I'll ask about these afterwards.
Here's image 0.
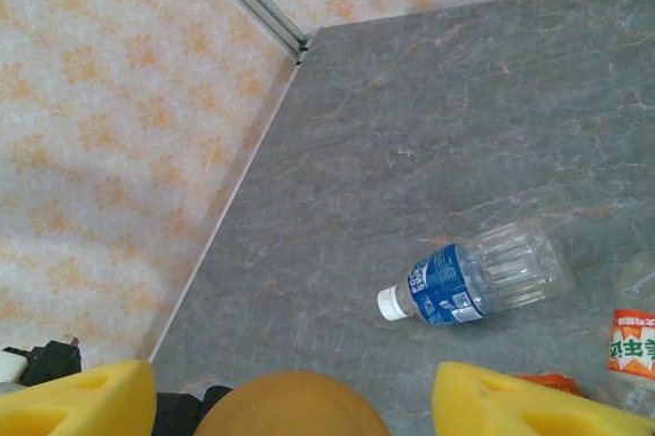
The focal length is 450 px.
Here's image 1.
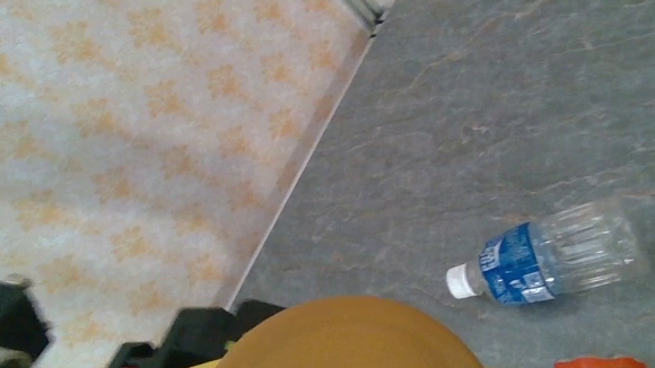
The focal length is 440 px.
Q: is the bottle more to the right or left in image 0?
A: right
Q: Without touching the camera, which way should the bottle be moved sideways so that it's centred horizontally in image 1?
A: left
